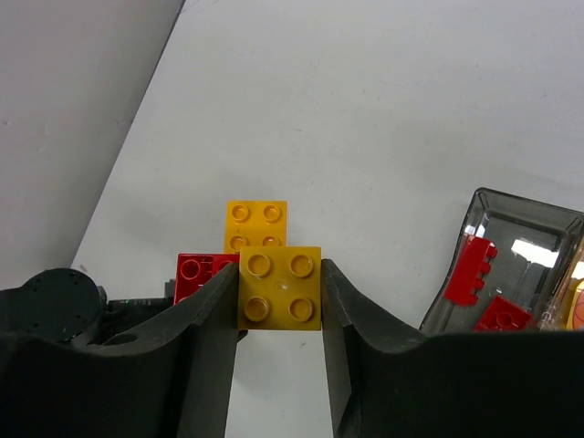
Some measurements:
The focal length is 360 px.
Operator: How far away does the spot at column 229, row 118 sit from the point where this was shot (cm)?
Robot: Approx. 57.1 cm.
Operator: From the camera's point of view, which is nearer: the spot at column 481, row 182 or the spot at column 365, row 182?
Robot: The spot at column 481, row 182.
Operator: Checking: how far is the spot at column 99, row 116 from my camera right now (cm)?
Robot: Approx. 74.9 cm.
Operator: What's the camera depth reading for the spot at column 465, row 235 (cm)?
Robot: Approx. 32.6 cm.
